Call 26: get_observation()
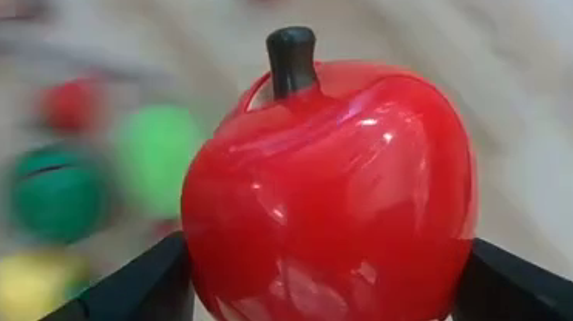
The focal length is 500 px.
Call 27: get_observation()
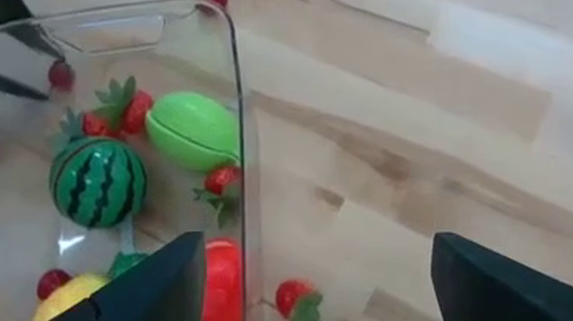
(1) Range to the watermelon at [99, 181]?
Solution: ~31.6 cm
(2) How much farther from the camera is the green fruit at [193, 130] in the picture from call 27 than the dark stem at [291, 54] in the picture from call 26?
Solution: 24.1 cm
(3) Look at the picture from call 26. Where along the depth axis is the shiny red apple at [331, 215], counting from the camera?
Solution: ~8.1 cm
